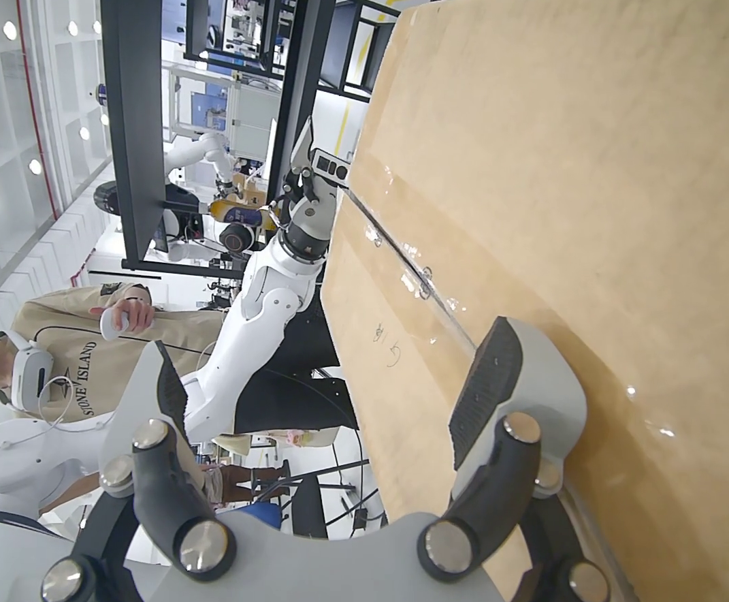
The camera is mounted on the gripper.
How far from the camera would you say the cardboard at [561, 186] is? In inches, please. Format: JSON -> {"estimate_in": 3.9}
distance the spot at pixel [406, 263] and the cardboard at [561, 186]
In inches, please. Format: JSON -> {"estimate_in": 3.6}
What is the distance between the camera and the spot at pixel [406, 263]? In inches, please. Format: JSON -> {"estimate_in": 7.1}
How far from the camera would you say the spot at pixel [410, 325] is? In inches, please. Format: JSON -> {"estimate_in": 6.9}
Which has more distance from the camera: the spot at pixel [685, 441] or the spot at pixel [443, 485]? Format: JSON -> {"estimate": "spot at pixel [443, 485]"}
